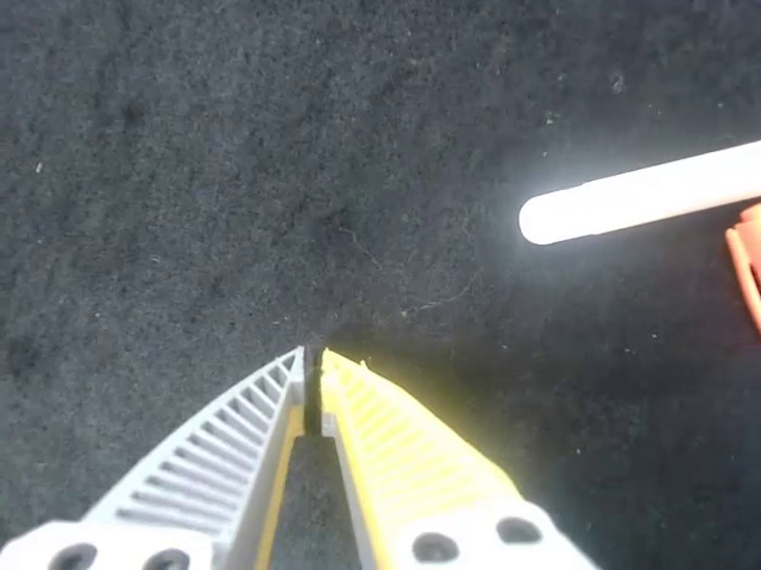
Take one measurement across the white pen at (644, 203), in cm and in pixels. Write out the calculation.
Physical size ≈ 1.4 cm
Edges: (636, 170), (649, 223)
Size in pixels = √((649 - 636)² + (223 - 170)²) = 55 px
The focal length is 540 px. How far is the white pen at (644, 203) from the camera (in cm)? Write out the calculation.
Depth = focal length × physical size / size in pixels = 540 × 1.4 / 55 = 13.7 cm
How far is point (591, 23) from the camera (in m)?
0.14
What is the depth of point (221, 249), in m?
0.15
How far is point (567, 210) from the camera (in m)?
0.14
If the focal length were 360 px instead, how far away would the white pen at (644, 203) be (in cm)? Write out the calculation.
Depth = focal length × physical size / size in pixels = 360 × 1.4 / 55 = 9.2 cm
